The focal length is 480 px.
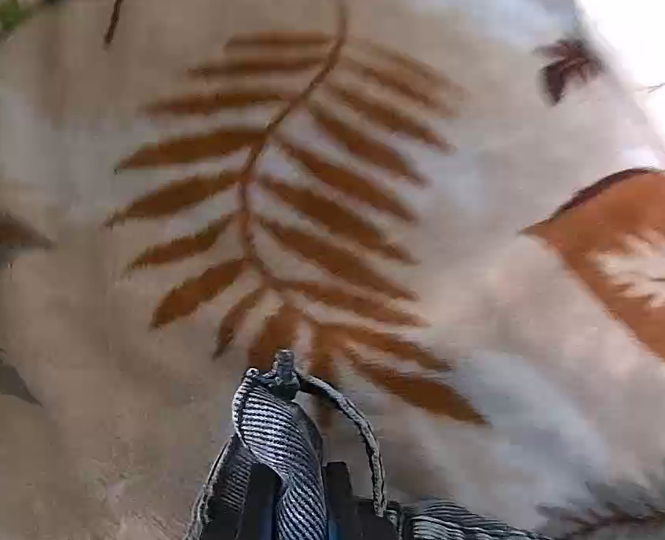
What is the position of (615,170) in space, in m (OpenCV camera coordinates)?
(0.131, -0.051, 0.196)

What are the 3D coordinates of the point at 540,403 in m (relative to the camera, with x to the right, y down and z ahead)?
(0.073, 0.043, 0.153)

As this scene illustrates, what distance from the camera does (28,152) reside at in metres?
0.15

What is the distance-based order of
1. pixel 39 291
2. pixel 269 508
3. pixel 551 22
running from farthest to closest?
pixel 551 22, pixel 39 291, pixel 269 508

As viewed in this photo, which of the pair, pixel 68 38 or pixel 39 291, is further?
pixel 68 38

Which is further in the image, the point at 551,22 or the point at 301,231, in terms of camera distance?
the point at 551,22

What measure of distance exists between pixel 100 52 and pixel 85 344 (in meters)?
0.12

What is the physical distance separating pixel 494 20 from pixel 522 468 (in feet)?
0.66

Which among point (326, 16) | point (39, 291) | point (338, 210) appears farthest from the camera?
point (326, 16)

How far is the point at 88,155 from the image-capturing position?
0.15 metres

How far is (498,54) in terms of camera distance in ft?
0.66

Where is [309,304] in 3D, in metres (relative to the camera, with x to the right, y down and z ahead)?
(-0.007, 0.011, 0.148)

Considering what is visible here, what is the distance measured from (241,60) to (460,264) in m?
0.11

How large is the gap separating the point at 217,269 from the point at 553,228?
0.414 ft

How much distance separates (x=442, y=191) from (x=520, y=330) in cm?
5.6

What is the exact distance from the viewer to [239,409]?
0.405 ft

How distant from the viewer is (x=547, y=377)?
157mm

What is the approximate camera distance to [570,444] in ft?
0.50

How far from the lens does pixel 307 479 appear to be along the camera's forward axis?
10.7cm

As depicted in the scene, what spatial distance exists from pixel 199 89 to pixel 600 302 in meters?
0.17

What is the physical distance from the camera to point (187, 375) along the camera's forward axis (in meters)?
0.14

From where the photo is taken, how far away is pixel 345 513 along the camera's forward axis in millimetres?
91
